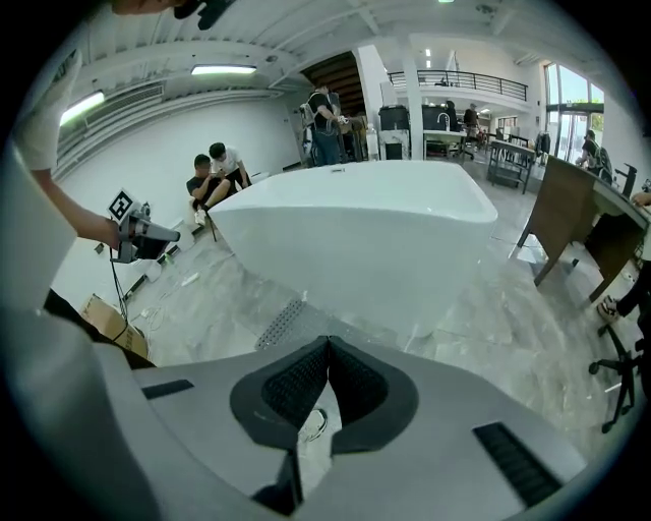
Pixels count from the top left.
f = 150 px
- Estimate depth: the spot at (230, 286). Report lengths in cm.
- Around 113.2 cm.
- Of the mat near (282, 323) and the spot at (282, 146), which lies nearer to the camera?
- The mat near (282, 323).
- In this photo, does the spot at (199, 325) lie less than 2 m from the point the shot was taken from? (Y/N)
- Y.
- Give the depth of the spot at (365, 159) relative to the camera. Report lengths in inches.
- Around 110.6 in.
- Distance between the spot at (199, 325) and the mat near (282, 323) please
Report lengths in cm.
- Around 68.6 cm.
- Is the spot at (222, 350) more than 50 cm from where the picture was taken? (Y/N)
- Y.
